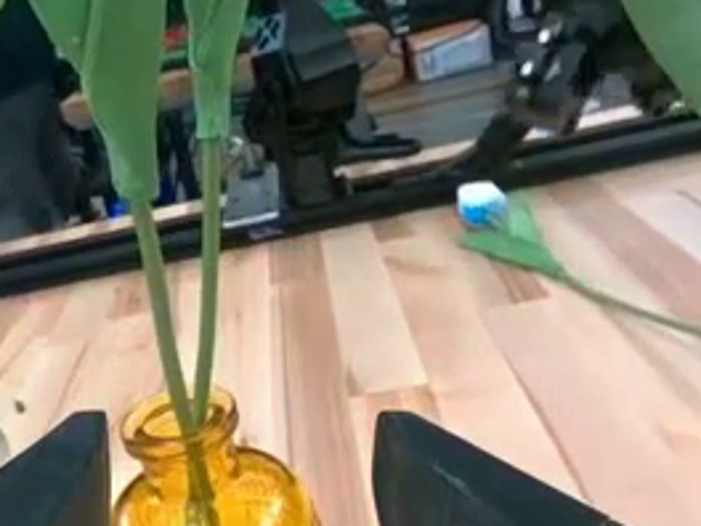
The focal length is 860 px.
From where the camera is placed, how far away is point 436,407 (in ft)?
1.525

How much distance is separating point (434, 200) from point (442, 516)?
685mm

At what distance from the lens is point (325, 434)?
0.455m

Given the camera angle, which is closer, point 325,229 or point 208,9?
point 208,9

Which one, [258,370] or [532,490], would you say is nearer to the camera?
[532,490]

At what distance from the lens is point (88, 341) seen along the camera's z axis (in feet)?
2.036

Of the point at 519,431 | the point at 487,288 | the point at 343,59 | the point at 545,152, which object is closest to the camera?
the point at 519,431

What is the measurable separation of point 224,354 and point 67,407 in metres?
0.108

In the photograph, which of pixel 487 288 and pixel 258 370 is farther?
pixel 487 288

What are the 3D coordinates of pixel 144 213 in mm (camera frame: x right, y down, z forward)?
(-44, -11, 182)

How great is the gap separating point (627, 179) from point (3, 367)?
50.8cm

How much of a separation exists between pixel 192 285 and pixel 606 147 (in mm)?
361

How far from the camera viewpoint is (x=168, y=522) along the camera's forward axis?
230 mm

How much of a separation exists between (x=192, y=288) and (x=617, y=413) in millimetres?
357

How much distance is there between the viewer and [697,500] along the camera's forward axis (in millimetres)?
371

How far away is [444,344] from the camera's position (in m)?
0.528

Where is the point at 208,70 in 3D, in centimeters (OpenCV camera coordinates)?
(-3.5, -4.7, 20.8)

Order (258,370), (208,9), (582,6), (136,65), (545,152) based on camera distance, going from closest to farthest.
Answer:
(136,65) < (208,9) < (582,6) < (258,370) < (545,152)

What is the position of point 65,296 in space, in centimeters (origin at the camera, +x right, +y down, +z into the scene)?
(-25.0, 2.8, 72.6)

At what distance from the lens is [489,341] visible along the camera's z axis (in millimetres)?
522

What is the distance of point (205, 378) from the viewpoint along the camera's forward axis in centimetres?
23.2

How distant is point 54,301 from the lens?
0.716 metres

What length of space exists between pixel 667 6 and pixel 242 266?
0.620 metres
